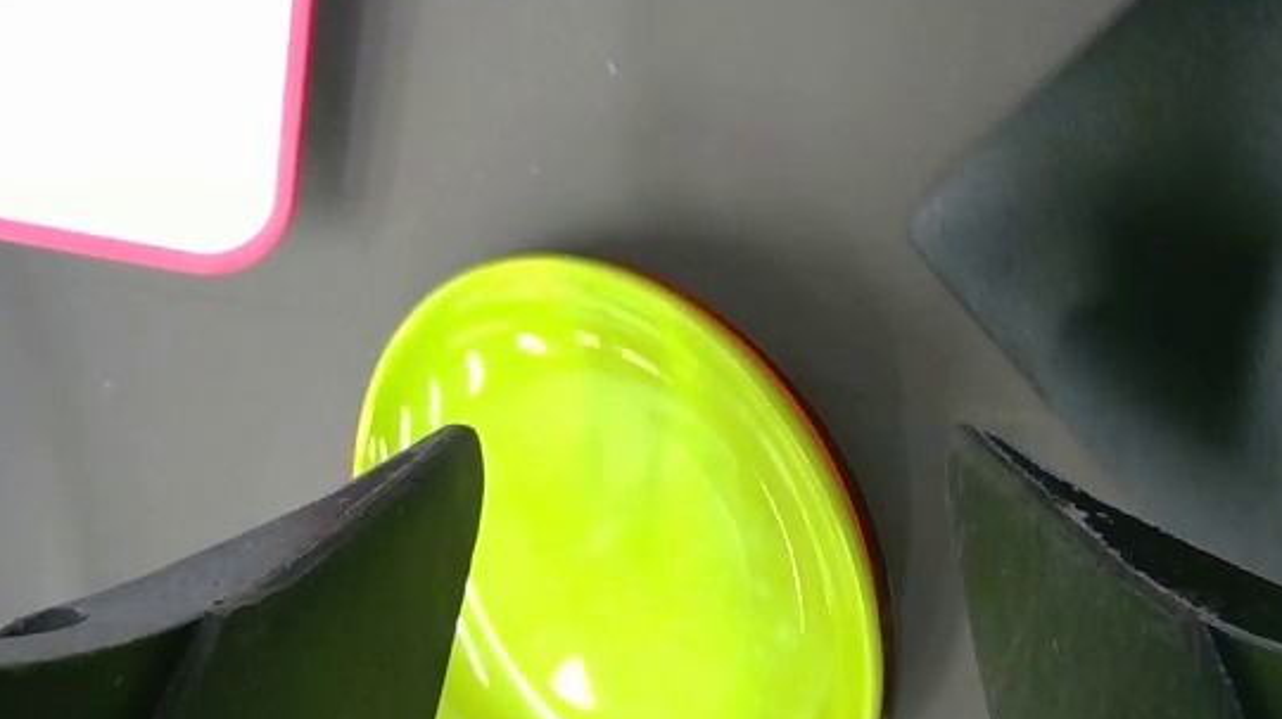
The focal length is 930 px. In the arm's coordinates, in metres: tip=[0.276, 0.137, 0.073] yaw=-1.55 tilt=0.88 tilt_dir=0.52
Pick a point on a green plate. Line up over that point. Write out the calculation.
Green plate: at (665, 691)
Going straight down, the gripper lands at: (800, 407)
Offset right in the image ~ -0.044 m
Offset up in the image ~ -0.079 m
Image right, in the arm's axes = (cos(yaw), sin(yaw)) = (cos(-1.55), sin(-1.55)) = (0.021, -1.000)
Image up, in the arm's axes = (-sin(yaw), cos(yaw)) = (1.000, 0.021)
Move = offset right * image right + offset up * image up = -0.044 * (0.021, -1.000) + (-0.079) * (1.000, 0.021) = (-0.080, 0.042) m
Target = tip + move = (0.276, 0.137) + (-0.080, 0.042) = (0.196, 0.179) m
Length of the move = sqrt((-0.080)**2 + 0.042**2) = 0.090 m
Lined up before moving (within 0.02 m)? 0.090 >= 0.02, so no
